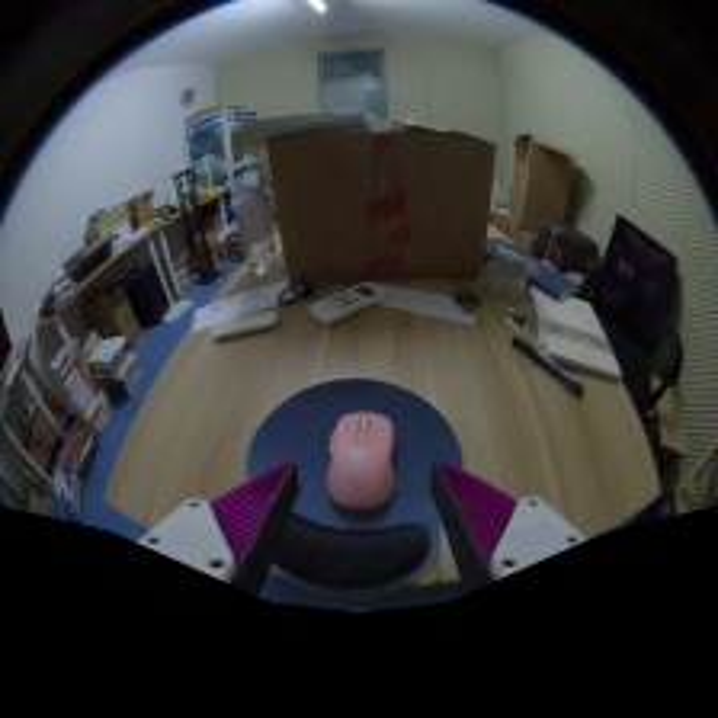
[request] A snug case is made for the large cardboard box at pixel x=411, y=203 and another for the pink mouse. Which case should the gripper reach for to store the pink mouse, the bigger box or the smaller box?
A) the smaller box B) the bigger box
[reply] A
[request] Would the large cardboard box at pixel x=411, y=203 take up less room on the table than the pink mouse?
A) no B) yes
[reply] A
